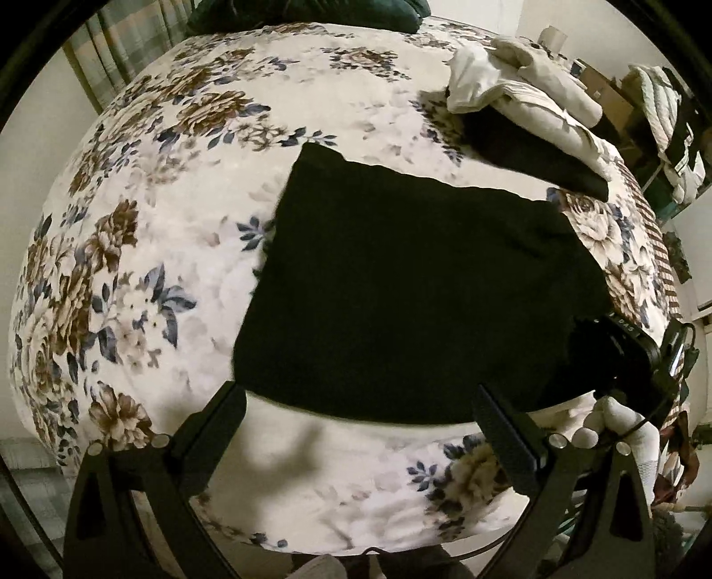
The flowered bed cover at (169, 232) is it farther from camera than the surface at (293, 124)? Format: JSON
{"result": false}
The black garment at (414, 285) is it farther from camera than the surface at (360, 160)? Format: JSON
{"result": false}
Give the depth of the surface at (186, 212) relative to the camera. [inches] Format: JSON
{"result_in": 11.8}
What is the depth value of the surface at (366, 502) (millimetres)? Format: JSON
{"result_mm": 244}
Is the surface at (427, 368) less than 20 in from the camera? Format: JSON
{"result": true}
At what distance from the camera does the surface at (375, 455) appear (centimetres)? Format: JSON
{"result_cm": 25.3}
